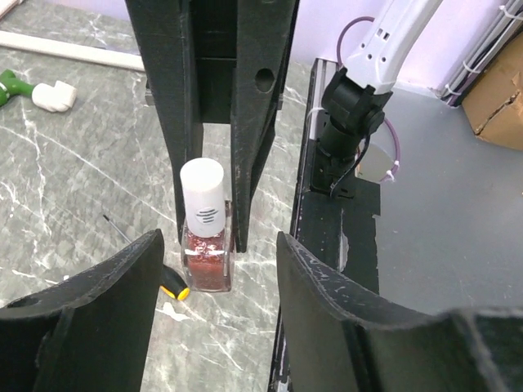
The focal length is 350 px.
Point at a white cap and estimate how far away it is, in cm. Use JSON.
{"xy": [203, 171], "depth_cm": 12.5}
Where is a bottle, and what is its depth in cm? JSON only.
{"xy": [207, 261], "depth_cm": 14.5}
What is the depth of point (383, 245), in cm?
50.1
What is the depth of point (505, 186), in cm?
61.4
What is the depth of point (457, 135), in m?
0.683
